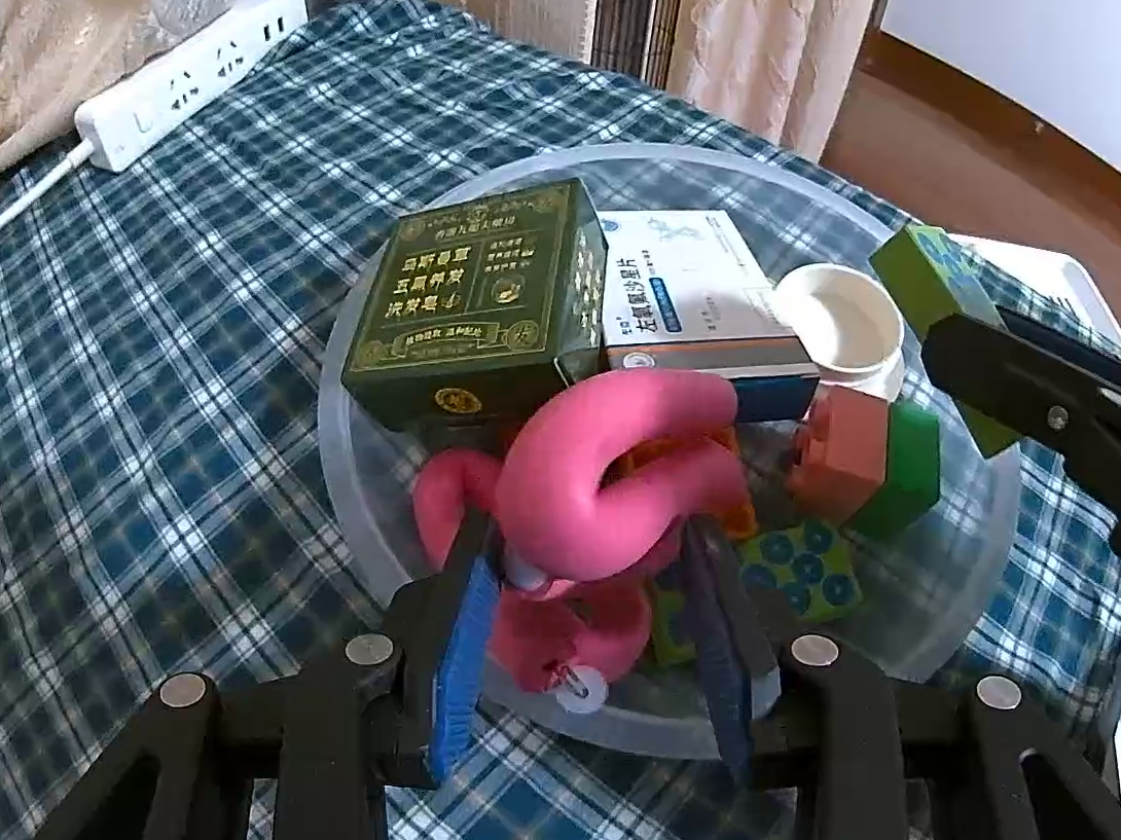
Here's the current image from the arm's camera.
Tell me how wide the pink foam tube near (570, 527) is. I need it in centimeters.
Best guess: 3.2 centimeters.
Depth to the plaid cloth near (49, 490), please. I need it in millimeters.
Looks like 170 millimeters.
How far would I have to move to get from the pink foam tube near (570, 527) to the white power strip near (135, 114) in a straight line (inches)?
That's roughly 14.1 inches.
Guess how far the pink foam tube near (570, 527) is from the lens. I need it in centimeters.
I'd say 10.3 centimeters.
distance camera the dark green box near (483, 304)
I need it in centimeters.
16.3 centimeters.
